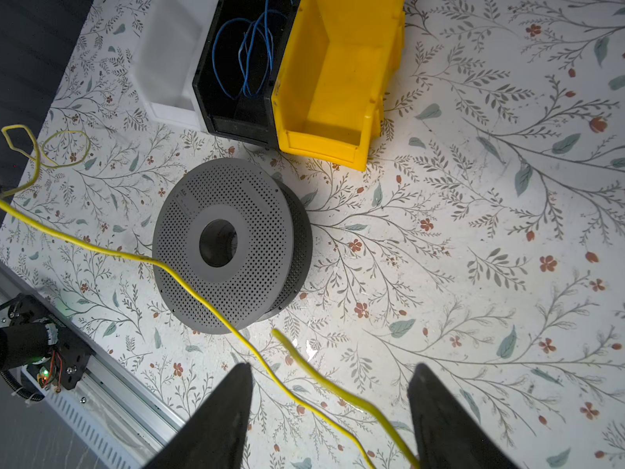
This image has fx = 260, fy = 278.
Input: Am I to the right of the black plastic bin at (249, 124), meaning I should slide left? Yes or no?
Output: Yes.
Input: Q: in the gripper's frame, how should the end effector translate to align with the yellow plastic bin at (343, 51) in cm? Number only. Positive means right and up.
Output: 2.2, 13.0
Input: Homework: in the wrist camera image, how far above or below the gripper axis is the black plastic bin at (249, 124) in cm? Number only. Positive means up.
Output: 4.6
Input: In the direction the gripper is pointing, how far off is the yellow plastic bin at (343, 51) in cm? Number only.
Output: 37.4
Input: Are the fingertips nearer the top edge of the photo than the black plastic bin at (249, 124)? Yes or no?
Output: No.
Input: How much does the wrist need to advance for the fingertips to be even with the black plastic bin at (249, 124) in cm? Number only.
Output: 31.1
